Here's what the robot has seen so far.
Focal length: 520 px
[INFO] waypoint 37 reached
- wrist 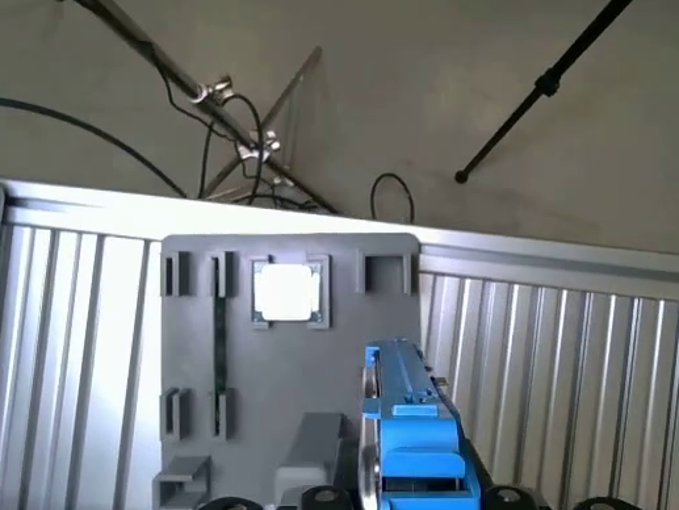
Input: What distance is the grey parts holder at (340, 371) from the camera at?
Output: 0.414 m
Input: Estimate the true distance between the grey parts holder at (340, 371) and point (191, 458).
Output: 0.138 m
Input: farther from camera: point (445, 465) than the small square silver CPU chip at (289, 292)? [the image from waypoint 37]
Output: no
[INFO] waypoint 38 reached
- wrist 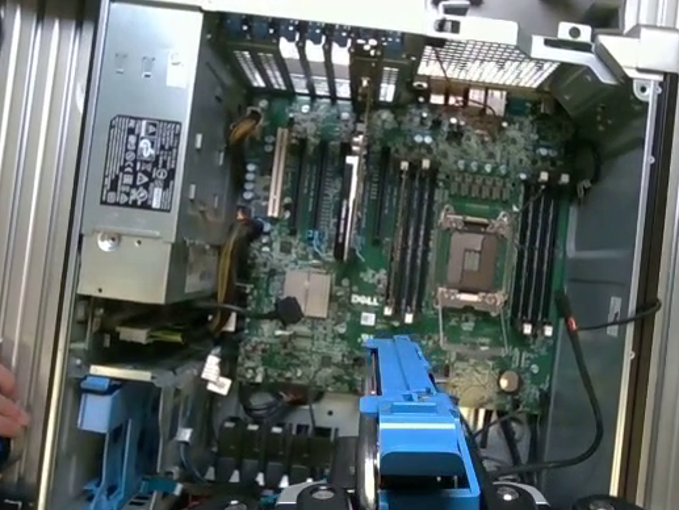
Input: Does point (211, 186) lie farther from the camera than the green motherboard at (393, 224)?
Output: no
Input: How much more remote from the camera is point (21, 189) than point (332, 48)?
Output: 0.145 m
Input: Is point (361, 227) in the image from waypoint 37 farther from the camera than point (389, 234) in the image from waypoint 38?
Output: no
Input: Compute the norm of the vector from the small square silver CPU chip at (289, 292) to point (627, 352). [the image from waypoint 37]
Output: 0.279 m
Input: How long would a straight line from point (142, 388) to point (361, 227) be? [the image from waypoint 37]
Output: 0.222 m
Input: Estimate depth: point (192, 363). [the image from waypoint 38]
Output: 0.453 m
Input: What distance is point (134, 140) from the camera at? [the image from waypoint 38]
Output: 0.369 m
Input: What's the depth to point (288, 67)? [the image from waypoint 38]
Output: 0.452 m
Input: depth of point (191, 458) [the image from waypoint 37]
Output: 0.416 m
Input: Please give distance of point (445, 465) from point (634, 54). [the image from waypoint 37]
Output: 1.445 m
